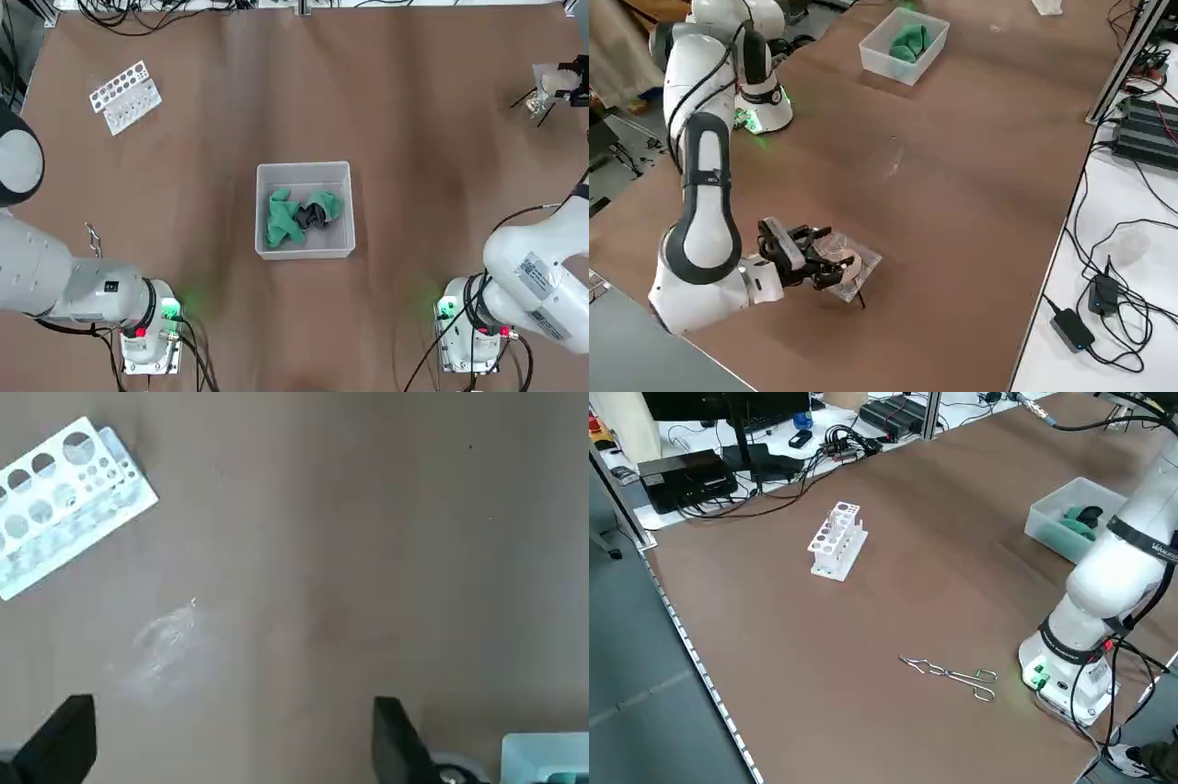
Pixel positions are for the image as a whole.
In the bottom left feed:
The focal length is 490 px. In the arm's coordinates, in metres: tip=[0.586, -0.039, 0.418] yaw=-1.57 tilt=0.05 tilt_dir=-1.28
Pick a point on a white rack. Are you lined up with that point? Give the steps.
White rack: at (25, 512)
Spot straight below the gripper: (243, 551)
Offset right in the picture ≈ -0.210 m
Offset up in the picture ≈ 0.050 m
Picture right, in the arm's axes = (cos(yaw), sin(yaw)) = (cos(-1.57), sin(-1.57)) = (0.001, -1.000)
Picture up, in the arm's axes = (-sin(yaw), cos(yaw)) = (1.000, 0.001)
Move = offset right * picture right + offset up * picture up = -0.210 * (0.001, -1.000) + 0.050 * (1.000, 0.001) = (0.050, 0.210) m
Target = tip + move = (0.586, -0.039) + (0.050, 0.210) = (0.636, 0.171) m
Distance to move = sqrt(0.050^2 + 0.210^2) = 0.216 m
Lined up (within 0.02 m)? 0.216 >= 0.02, so no
